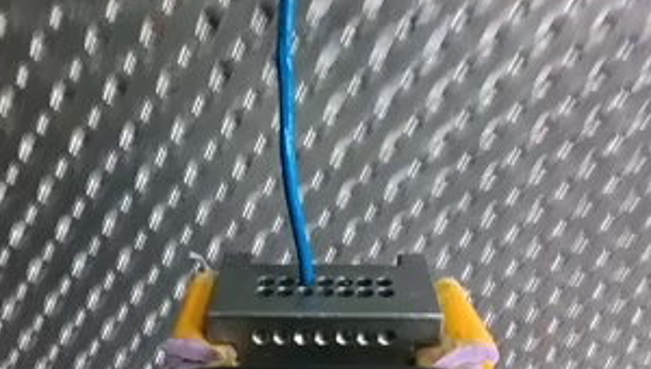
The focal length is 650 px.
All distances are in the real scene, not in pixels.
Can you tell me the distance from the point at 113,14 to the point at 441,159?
0.135 meters

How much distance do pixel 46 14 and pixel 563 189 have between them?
8.29 inches

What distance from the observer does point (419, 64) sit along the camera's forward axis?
0.795 feet

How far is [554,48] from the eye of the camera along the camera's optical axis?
24.2 centimetres

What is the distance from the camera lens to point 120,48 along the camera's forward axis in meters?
0.235

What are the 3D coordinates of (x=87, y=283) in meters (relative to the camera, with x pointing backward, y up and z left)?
(-0.291, -0.044, 0.107)

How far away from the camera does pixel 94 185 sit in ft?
0.867

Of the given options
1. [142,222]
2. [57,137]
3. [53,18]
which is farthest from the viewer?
[142,222]

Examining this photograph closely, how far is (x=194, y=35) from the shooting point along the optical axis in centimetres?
23.3

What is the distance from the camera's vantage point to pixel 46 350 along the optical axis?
312 millimetres

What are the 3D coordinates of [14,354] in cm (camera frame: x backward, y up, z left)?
(-31.3, -8.2, 15.0)

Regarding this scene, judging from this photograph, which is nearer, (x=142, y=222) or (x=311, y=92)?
(x=311, y=92)

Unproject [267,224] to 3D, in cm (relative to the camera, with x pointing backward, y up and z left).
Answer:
(-27.8, -1.7, 2.5)

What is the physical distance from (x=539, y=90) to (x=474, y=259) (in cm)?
8.3

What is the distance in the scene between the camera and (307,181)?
0.879ft

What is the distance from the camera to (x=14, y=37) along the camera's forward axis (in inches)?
9.10

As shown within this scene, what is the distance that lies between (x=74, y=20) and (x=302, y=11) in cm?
7.9

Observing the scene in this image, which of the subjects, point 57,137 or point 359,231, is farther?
point 359,231

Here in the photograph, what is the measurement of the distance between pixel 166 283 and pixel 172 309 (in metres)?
0.016

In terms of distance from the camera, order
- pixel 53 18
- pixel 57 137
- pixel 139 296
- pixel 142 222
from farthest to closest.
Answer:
pixel 139 296 > pixel 142 222 > pixel 57 137 > pixel 53 18

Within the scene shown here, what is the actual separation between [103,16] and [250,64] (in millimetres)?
53

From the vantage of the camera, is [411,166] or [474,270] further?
[474,270]

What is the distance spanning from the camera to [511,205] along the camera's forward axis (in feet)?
0.912
